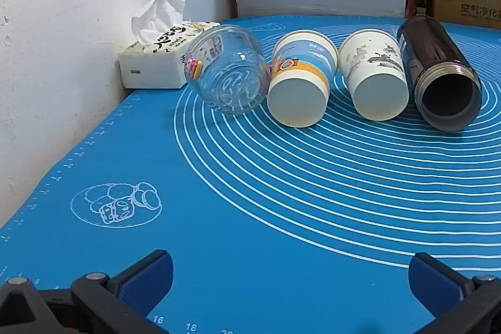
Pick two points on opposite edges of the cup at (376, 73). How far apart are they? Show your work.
True size: about 5.2 cm
Edge pixels: (345, 81), (403, 68)
Apparent size = sqrt((403 - 345)^2 + (81 - 68)^2) = 59 px
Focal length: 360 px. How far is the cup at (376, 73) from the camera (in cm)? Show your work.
Distance from the camera = focal length * true size / apparent size = 360 * 5.2 / 59 = 31.7 cm
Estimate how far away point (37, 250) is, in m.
0.20
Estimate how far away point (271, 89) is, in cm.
29.4
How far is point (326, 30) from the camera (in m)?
0.58
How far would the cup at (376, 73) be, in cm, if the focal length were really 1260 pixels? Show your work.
Distance from the camera = focal length * true size / apparent size = 1260 * 5.2 / 59 = 111.1 cm
